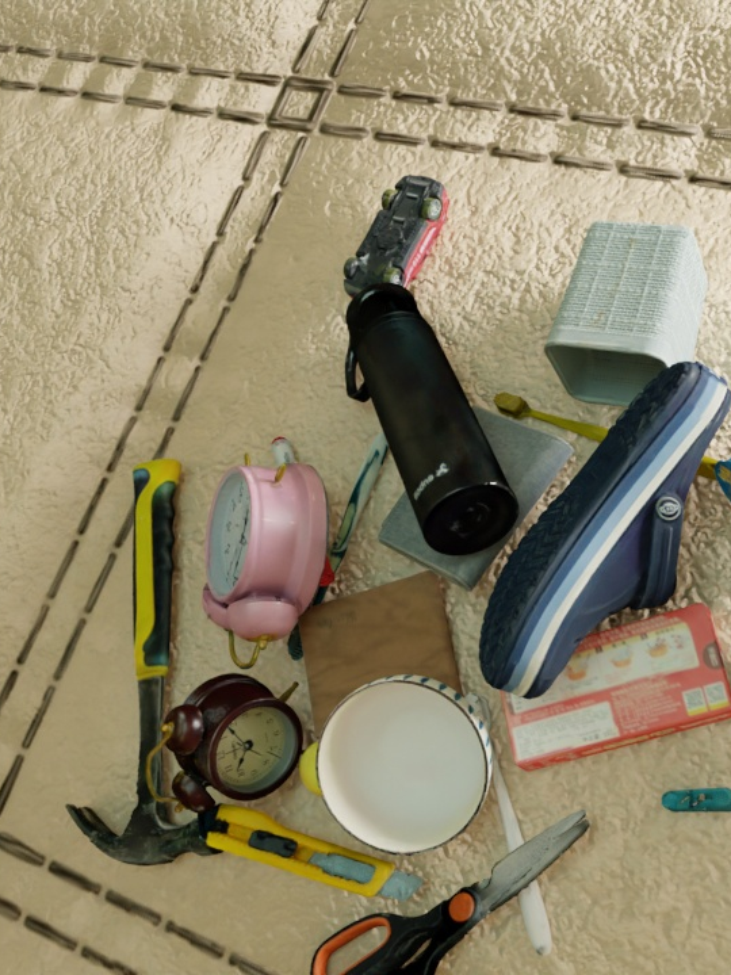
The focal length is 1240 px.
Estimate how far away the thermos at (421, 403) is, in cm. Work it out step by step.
Edges: (355, 295), (486, 547)
Real span across the view ≈ 21.0 cm
Span in pixels = √((486 - 355)² + (547 - 295)²) = 284 px
Depth = focal length · real span / span in pixels = 1240 · 21.0 / 284 = 91.7 cm
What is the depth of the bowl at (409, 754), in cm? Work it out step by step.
Edges: (303, 766), (493, 766)
Real span across the view ≈ 12.8 cm
Span in pixels = 493 - 303 = 190 px
Depth = focal length · real span / span in pixels = 1240 · 12.8 / 190 = 83.5 cm
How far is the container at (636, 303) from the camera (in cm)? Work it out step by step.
Edges: (623, 222), (623, 407)
Real span across the view ≈ 13.3 cm
Span in pixels = 407 - 222 = 185 px
Depth = focal length · real span / span in pixels = 1240 · 13.3 / 185 = 89.1 cm
